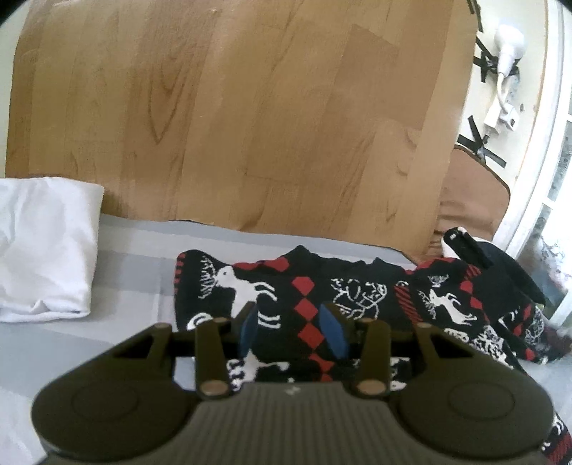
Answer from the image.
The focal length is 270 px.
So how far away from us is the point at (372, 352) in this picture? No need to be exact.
about 0.07 m
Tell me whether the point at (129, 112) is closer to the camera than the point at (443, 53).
yes
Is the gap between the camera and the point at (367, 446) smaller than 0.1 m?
yes
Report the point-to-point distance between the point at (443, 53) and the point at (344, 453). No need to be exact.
about 0.55 m
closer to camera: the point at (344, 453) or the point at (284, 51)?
the point at (344, 453)
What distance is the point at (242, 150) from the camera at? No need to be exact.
about 0.34 m
